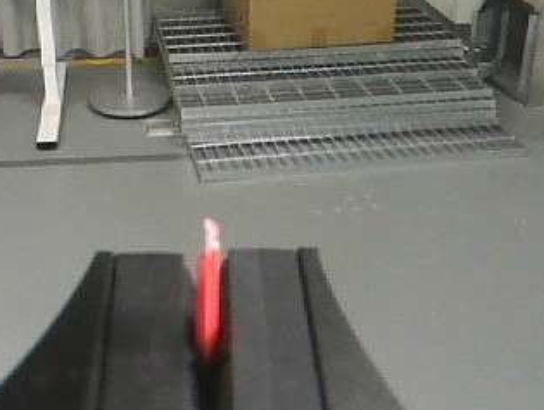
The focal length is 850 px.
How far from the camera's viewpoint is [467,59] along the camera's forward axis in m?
2.730

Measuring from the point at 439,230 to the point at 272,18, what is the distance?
2.797 feet

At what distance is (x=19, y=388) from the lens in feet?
0.293

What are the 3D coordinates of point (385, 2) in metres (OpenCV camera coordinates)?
(0.355, -0.626, 2.622)

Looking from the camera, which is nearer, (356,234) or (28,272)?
(28,272)

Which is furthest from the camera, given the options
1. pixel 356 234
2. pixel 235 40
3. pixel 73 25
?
pixel 73 25

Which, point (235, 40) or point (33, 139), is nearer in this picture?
point (33, 139)

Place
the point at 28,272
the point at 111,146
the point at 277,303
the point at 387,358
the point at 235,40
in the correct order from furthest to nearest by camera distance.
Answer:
the point at 235,40 > the point at 111,146 > the point at 28,272 > the point at 387,358 > the point at 277,303

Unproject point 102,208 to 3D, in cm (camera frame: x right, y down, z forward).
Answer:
(-43.0, 1.0, 216.0)

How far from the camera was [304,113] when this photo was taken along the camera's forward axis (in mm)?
2471

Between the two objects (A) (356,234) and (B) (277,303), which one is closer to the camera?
(B) (277,303)

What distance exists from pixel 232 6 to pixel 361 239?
3.473 feet

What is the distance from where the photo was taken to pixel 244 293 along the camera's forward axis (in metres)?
0.105

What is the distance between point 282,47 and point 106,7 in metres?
0.764

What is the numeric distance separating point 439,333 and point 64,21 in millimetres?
1842

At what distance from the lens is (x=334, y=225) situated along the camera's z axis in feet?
7.027

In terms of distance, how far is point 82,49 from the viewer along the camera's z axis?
3.064m

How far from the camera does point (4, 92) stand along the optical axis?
2.763m

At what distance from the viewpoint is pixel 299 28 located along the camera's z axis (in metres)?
2.594

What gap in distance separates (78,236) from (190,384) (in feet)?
6.601

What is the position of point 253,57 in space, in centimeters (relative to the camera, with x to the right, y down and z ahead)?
(-5.6, -45.0, 258.9)

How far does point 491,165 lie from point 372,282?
0.704m

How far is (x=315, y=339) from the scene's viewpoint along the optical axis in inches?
3.89
